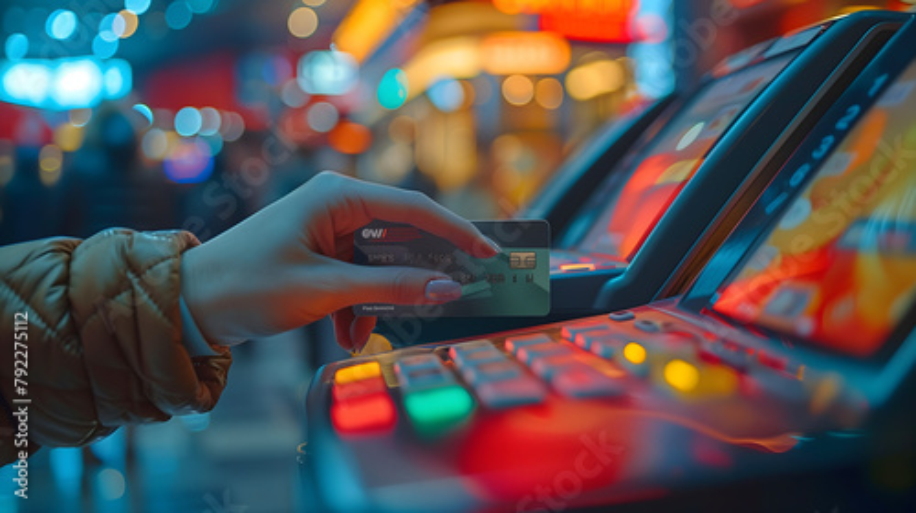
> Tell me how far into the scene the machine display screen near (669, 162) sits, measured from the camera. Measure in millimeters.
about 516 mm
> Camera-to-payment terminal keypad range (millimeters)?
about 321 mm
> Pixel (909, 262) vs the credit card near (475, 275), which is nearer the lens?
pixel (909, 262)
> what is distance between the machine display screen near (669, 162) and the payment terminal keypad near (552, 374)
Measure in millimeters.
about 233 mm
